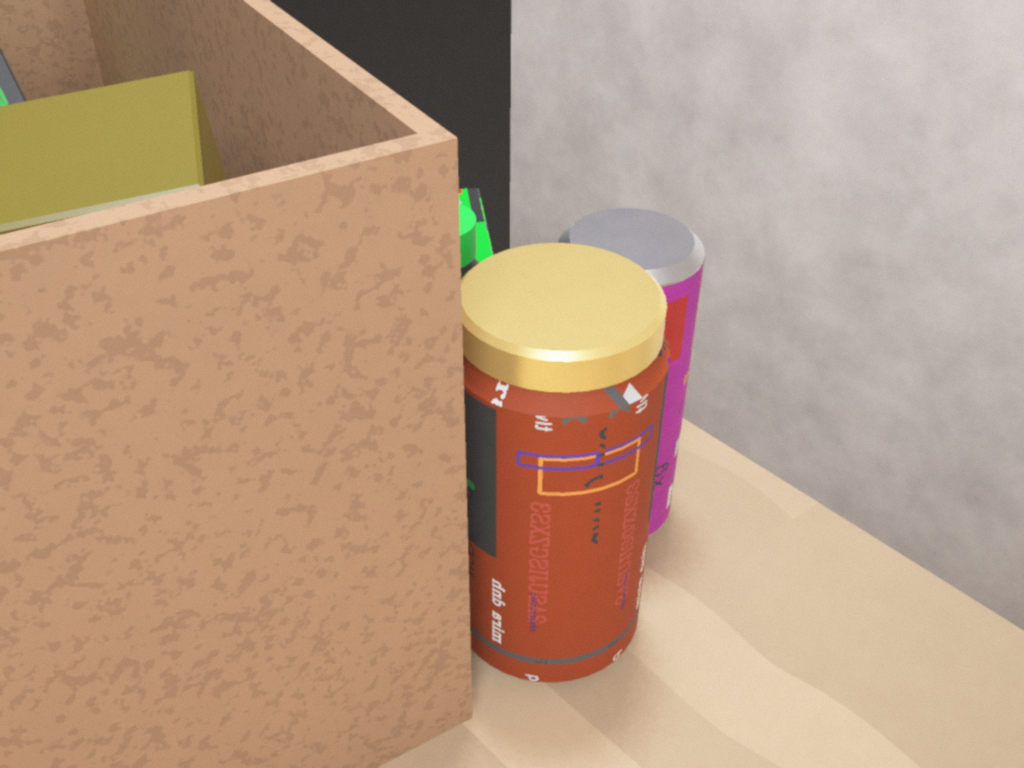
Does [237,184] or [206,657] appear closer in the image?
[237,184]

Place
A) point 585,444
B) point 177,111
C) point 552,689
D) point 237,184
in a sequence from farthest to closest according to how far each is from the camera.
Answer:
point 552,689 > point 585,444 > point 177,111 > point 237,184

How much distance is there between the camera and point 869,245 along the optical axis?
2.522ft

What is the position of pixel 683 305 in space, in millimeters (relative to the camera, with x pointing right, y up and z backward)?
(61, 28, -369)

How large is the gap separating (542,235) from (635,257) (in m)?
0.702

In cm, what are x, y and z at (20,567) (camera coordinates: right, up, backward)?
(-11.1, -4.1, -23.5)

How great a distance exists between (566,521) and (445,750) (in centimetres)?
9.9

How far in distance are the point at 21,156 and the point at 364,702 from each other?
0.189 meters

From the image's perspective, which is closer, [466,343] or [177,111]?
[177,111]

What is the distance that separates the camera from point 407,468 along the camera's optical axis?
28.6 cm

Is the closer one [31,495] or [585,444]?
[31,495]

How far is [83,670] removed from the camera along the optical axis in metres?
0.261

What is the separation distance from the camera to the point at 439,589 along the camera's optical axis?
32.2cm

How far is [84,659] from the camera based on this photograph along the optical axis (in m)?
0.259

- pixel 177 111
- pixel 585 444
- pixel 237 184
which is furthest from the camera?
pixel 585 444

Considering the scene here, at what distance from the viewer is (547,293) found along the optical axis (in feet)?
1.038

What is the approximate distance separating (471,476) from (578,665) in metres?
0.089

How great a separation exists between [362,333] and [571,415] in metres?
0.075

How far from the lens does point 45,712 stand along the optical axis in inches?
10.30

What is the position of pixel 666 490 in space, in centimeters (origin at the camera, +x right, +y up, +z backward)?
(6.3, -4.4, -42.8)

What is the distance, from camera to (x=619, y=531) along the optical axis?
0.339 meters

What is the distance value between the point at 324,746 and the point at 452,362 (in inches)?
5.58

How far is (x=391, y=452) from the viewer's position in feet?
0.915
